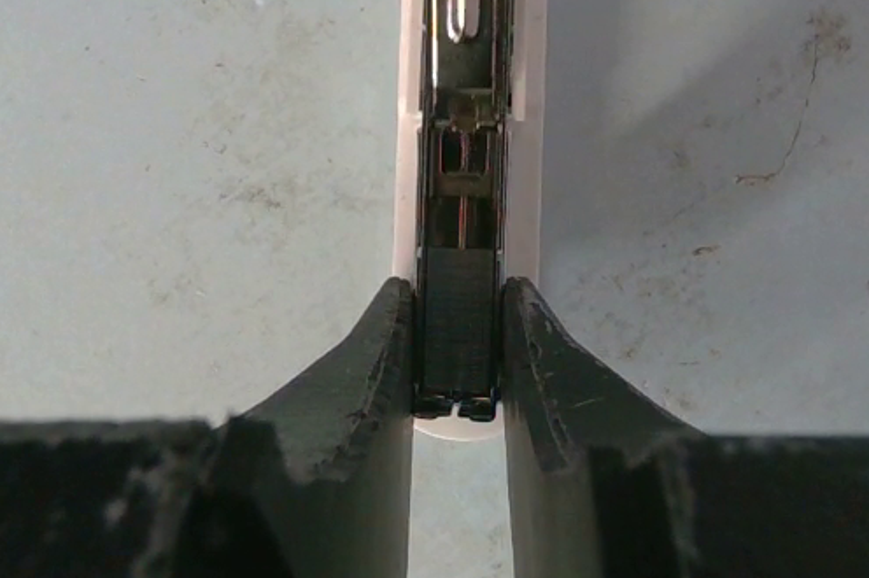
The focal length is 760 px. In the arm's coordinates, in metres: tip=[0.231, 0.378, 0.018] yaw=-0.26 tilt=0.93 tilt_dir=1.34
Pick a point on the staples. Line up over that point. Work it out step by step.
Staples: at (456, 323)
Going straight down, the gripper lands at: (458, 296)
Offset right in the image ≈ 0.001 m
Offset up in the image ≈ -0.003 m
Image right, in the arm's axes = (cos(yaw), sin(yaw)) = (cos(-0.26), sin(-0.26)) = (0.966, -0.257)
Image up, in the arm's axes = (-sin(yaw), cos(yaw)) = (0.257, 0.966)
Move = offset right × image right + offset up × image up = 0.001 × (0.966, -0.257) + (-0.003) × (0.257, 0.966) = (0.000, -0.003) m
New position = tip + move = (0.231, 0.378) + (0.000, -0.003) = (0.231, 0.375) m
Length of the move = √(0.000² + (-0.003)²) = 0.003 m
Lined up to begin with (within 0.02 m)? 0.003 < 0.02, so yes
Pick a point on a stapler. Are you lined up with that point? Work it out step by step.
Stapler: at (470, 49)
Going straight down, the gripper lands at: (458, 296)
Offset right in the image ≈ 0.004 m
Offset up in the image ≈ 0.043 m
Image right, in the arm's axes = (cos(yaw), sin(yaw)) = (cos(-0.26), sin(-0.26)) = (0.966, -0.257)
Image up, in the arm's axes = (-sin(yaw), cos(yaw)) = (0.257, 0.966)
Move = offset right × image right + offset up × image up = 0.004 × (0.966, -0.257) + 0.043 × (0.257, 0.966) = (0.015, 0.041) m
New position = tip + move = (0.231, 0.378) + (0.015, 0.041) = (0.246, 0.419) m
Length of the move = √(0.015² + 0.041²) = 0.044 m
Lined up (within 0.02 m)? 0.044 ≥ 0.02, so no
